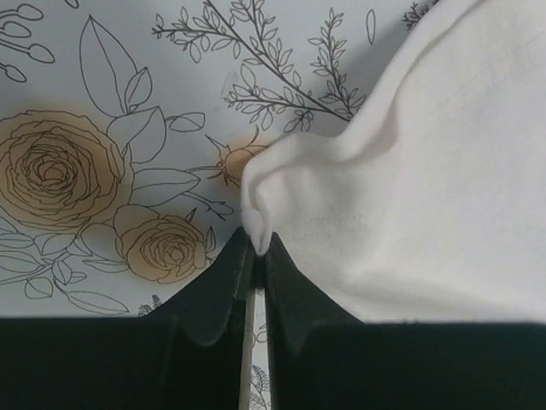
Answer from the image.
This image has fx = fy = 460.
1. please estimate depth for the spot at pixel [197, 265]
It's roughly 154 millimeters from the lens.
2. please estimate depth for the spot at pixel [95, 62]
It's roughly 113 millimeters from the lens.
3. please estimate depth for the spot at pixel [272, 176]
It's roughly 141 millimeters from the lens.
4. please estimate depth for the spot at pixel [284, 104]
It's roughly 130 millimeters from the lens.
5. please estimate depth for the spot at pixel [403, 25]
It's roughly 125 millimeters from the lens.
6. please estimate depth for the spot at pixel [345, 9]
It's roughly 120 millimeters from the lens.
